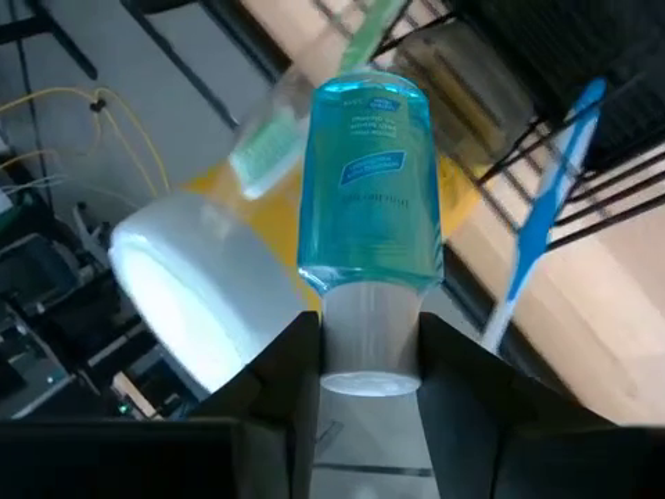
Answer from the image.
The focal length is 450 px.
Question: Tell me the distance from the viewpoint to the blue toothbrush at (543, 214). I need it in inches.
Answer: The depth is 7.5 inches.

Question: Tell me the distance from the viewpoint to the toothpaste tube at (369, 189). I need it in inches.
Answer: The depth is 4.0 inches.

Question: Tell me the distance from the viewpoint to the surface at (614, 307). I need it in inches.
Answer: The depth is 11.7 inches.

Question: Tell me the distance from the viewpoint to the surface at (69, 76). I need it in inches.
Answer: The depth is 103.2 inches.

Question: Tell me the distance from the viewpoint to the surface at (69, 373). I need it in inches.
Answer: The depth is 110.1 inches.

Question: Tell me the distance from the viewpoint to the surface at (498, 158). I need it in inches.
Answer: The depth is 7.7 inches.

